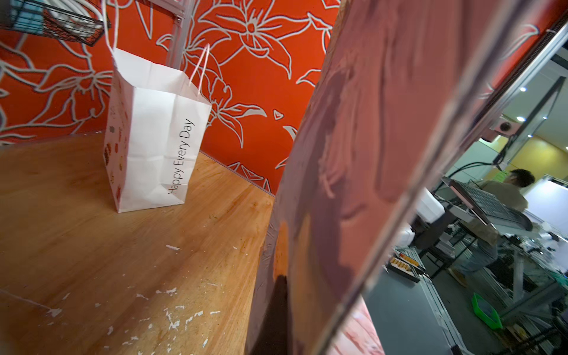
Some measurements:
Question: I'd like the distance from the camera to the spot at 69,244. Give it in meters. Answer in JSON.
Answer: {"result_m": 0.350}

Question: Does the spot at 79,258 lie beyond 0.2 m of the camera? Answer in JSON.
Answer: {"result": true}

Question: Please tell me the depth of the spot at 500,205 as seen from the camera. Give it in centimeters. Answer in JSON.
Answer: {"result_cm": 69.1}

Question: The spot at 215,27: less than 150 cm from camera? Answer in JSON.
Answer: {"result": true}

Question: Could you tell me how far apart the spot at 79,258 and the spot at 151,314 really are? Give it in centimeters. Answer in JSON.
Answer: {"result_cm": 15.7}

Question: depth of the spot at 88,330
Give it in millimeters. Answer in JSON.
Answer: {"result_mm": 281}

